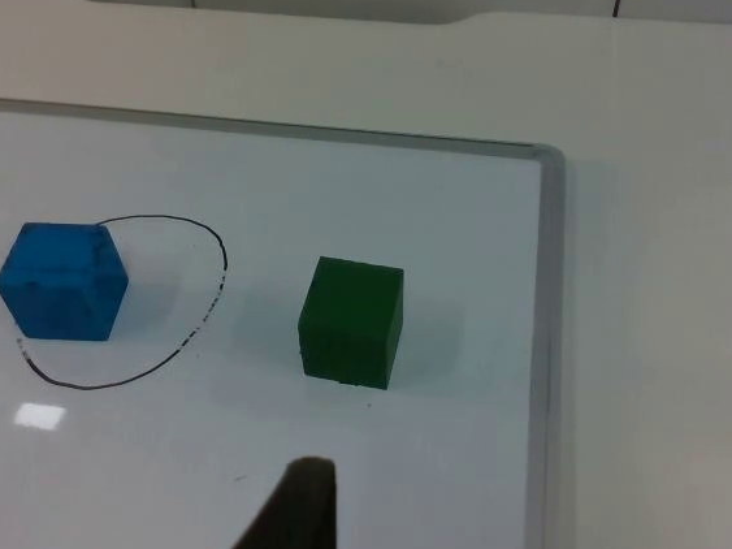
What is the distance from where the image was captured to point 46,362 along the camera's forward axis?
457 mm

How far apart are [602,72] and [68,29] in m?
0.46

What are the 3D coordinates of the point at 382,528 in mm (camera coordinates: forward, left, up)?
(379, -8, -123)

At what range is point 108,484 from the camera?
0.40 m

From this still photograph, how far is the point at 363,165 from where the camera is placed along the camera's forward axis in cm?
56.9

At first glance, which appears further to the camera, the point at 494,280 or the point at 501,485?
the point at 494,280

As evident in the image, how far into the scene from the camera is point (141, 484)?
1.317 ft

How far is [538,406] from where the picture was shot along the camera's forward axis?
1.391ft

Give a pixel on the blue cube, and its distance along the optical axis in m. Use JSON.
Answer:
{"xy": [64, 282], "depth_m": 0.430}

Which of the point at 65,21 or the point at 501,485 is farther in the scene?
the point at 65,21

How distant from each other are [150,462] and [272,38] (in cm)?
41.3

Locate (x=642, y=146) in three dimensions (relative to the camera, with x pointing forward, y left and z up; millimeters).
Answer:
(576, -199, 92)

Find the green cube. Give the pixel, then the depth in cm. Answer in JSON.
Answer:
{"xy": [352, 321], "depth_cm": 40.4}

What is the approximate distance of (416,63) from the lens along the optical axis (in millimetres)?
660

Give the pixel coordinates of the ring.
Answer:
(225, 267)

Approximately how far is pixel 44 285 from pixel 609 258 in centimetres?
33.4

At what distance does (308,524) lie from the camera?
0.09 meters

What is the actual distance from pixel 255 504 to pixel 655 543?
0.19 meters

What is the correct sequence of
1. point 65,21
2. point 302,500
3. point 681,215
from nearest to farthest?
point 302,500
point 681,215
point 65,21

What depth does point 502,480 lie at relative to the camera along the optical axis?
394 mm
